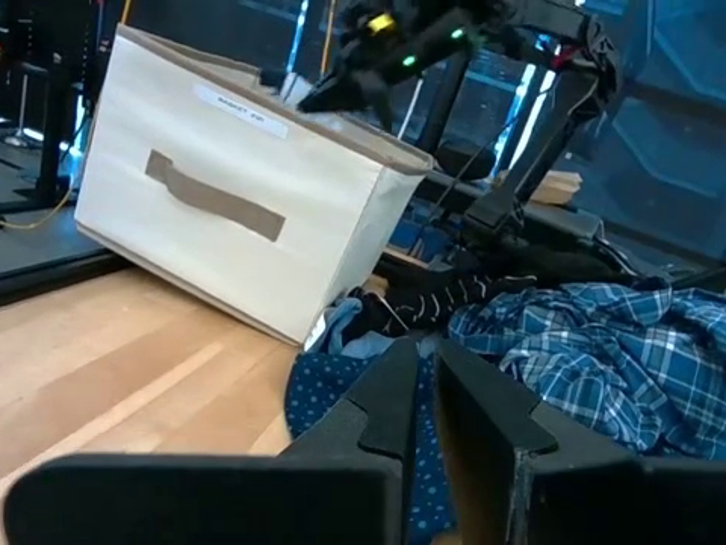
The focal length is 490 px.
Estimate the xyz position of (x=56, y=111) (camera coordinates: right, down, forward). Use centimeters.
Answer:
(-154.6, -81.3, 248.7)

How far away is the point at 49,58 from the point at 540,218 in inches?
93.97

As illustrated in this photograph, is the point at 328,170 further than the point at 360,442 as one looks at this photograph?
Yes

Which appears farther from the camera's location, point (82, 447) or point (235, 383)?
point (235, 383)

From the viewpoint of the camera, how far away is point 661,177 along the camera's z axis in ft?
10.141

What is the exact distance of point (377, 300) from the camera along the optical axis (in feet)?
1.724

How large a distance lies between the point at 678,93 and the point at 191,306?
11.272 feet

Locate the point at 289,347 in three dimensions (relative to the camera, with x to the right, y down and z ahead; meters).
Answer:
(-0.074, 0.076, 0.495)

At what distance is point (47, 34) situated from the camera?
90.17 inches

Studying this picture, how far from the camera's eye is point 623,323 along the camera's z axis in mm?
457

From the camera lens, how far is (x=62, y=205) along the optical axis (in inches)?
109.09

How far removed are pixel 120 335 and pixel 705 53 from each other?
11.888ft

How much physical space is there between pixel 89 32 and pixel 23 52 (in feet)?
1.139

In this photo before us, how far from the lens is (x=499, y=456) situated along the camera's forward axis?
0.063 meters

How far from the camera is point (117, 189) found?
502 mm

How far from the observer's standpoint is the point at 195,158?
46.5 centimetres

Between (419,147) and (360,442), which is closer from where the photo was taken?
(360,442)

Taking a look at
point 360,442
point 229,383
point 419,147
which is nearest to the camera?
point 360,442

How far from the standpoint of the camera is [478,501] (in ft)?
0.238

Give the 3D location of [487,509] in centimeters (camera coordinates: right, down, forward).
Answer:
(1.8, 3.3, 6.8)

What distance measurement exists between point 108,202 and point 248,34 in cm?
321.7

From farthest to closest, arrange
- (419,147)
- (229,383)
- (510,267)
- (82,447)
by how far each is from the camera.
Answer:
1. (419,147)
2. (510,267)
3. (229,383)
4. (82,447)

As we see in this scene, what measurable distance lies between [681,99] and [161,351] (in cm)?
351.5
